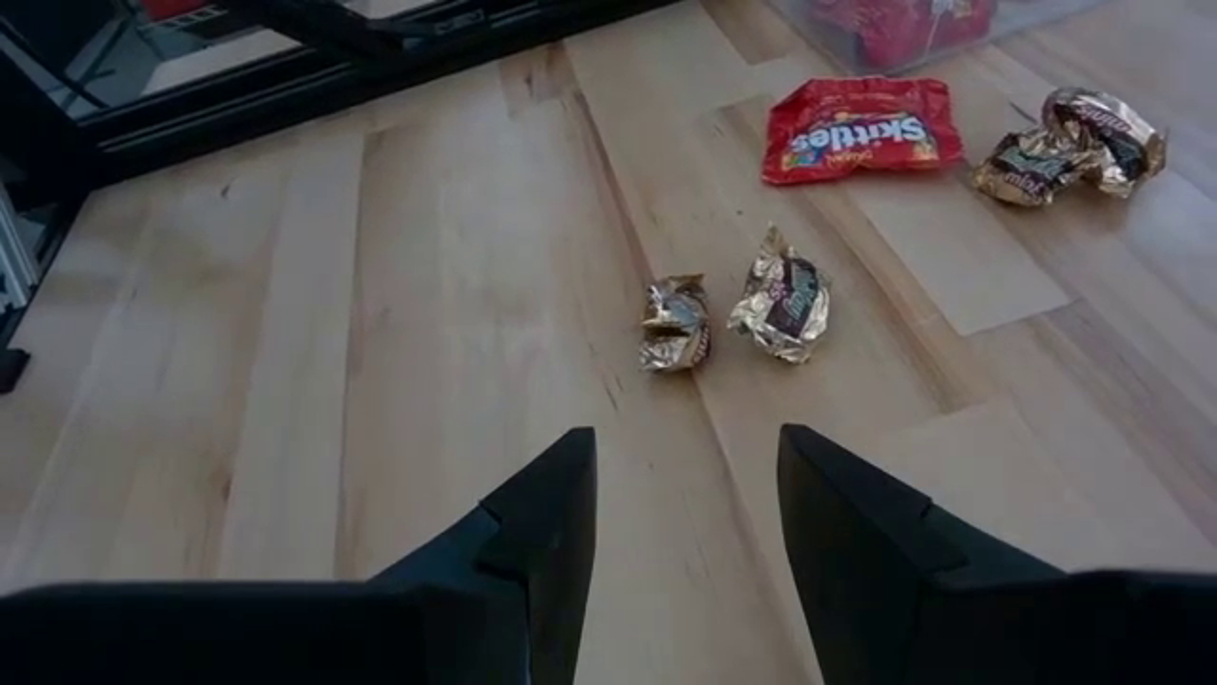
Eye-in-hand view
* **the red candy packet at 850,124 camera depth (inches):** 11.0
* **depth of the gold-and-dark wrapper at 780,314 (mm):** 216
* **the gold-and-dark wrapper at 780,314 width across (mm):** 31
